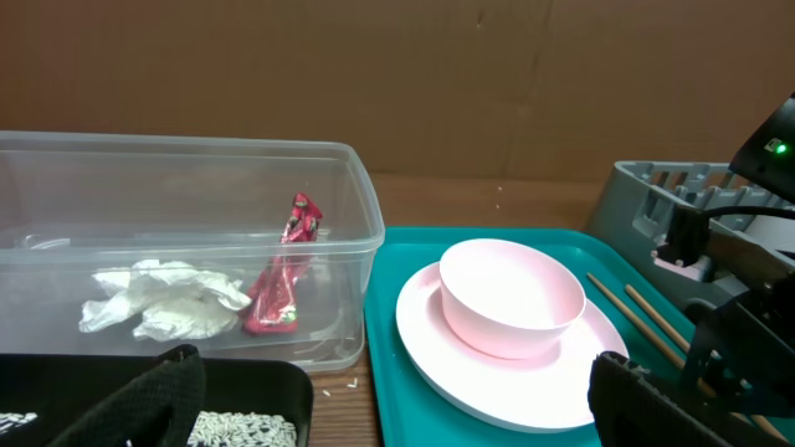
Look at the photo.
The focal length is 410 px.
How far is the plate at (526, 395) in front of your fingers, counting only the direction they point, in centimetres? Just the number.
13.4
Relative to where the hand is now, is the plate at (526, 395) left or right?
right
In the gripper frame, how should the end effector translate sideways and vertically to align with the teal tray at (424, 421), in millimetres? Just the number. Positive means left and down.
[-17, 164]
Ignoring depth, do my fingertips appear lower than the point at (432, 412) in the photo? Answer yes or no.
No.
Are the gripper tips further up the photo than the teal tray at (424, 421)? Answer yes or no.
Yes.
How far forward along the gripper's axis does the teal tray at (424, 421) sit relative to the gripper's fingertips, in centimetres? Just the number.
11.2
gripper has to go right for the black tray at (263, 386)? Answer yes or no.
No.
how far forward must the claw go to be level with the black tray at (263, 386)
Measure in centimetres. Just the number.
10.6
